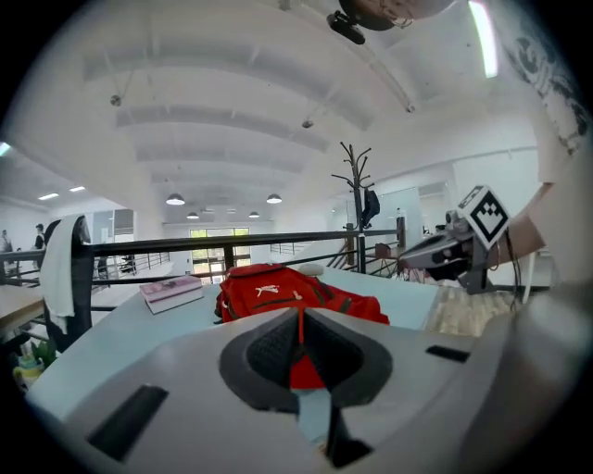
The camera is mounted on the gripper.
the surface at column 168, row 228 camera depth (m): 8.13
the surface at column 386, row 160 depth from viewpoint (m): 3.57
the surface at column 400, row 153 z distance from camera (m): 3.15
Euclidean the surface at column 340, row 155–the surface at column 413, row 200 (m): 3.62
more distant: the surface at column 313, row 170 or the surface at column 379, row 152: surface at column 313, row 170
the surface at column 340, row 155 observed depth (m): 5.12
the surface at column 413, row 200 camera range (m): 4.82
